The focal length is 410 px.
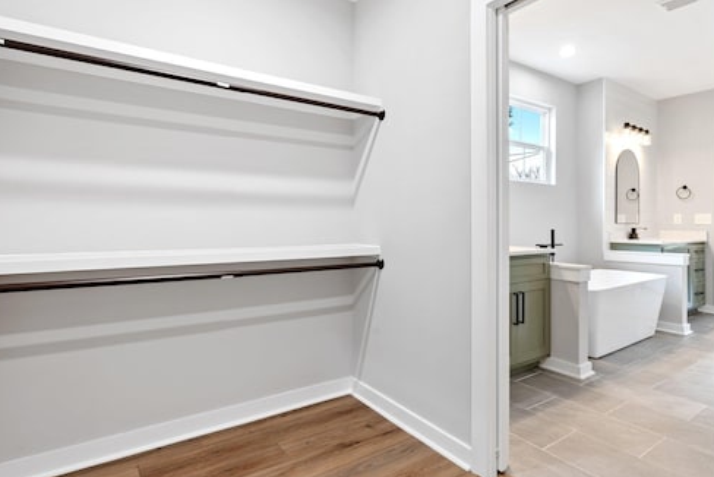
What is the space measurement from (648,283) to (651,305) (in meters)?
0.25

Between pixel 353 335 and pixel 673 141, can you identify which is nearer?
pixel 353 335

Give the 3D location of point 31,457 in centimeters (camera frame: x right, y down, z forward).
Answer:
(-136, 92, 185)

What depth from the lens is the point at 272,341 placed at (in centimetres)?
242

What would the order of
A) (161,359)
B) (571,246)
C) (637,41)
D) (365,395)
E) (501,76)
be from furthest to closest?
(571,246)
(637,41)
(365,395)
(161,359)
(501,76)

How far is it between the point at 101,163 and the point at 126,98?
1.07 ft

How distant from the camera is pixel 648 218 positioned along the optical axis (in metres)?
5.16

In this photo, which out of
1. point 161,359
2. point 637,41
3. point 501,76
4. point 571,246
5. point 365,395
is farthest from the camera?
point 571,246

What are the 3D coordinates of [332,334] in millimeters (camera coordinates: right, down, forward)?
(-144, 604, 2636)

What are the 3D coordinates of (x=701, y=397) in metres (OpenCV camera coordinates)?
(2.17, 1.00, 2.47)

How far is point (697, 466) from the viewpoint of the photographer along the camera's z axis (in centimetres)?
179

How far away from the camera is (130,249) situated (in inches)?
79.9

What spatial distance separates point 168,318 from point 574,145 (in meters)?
4.42

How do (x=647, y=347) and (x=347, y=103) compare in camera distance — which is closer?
(x=347, y=103)

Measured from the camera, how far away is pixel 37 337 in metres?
1.86

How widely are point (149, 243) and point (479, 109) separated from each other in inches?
65.8

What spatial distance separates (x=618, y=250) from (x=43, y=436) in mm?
5002

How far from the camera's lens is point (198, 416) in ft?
7.24

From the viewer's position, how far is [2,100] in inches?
70.1

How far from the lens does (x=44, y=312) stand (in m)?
1.87

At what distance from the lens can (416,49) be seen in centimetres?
212

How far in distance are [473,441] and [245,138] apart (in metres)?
1.90
